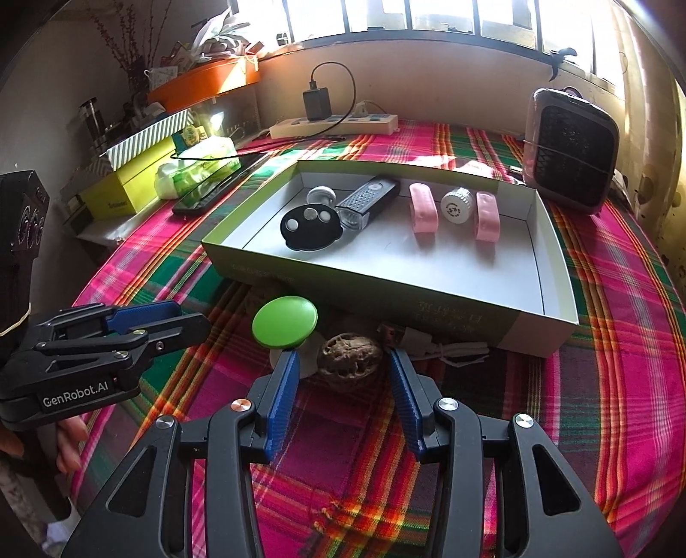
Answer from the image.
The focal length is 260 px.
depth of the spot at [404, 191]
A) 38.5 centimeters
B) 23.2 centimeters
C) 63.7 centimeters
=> B
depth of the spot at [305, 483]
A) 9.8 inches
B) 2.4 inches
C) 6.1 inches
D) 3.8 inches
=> D
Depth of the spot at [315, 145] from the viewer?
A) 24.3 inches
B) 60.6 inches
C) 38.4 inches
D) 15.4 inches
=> D
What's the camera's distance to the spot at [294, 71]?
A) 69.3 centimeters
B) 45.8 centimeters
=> B
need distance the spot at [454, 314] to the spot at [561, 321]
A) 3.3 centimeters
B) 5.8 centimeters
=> B
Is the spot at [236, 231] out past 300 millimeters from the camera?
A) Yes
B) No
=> B
